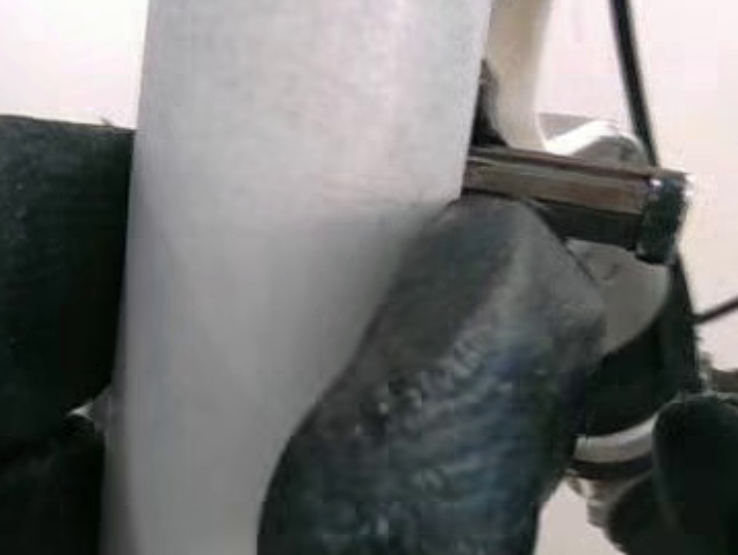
From the viewpoint of this photo, the spot at (167, 463) is 7.5 centimetres away.
The depth of the spot at (151, 498) is 7.6 centimetres.
From the viewpoint of this photo, the spot at (562, 459) is 6.6 centimetres away.
The distance between the camera and the spot at (387, 268) comes out to 7.2 centimetres.
The spot at (214, 72) sits 6.8 centimetres from the camera.
The camera sees the spot at (95, 338) at a depth of 7.5 centimetres.
From where the picture was taken, the spot at (459, 223) is about 7.2 centimetres away.
